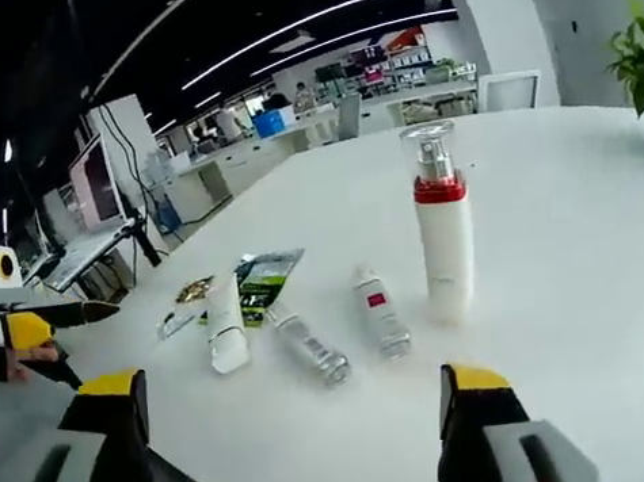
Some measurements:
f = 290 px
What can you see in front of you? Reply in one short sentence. I see a white table with a pump bottle, small bottles, a tube and some packets, with an office behind it.
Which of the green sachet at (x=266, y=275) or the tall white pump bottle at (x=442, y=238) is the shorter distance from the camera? tall white pump bottle
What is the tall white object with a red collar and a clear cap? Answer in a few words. A pump bottle.
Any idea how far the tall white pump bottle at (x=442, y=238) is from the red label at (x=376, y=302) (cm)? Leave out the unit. 9.0
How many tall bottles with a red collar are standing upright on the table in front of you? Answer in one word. One
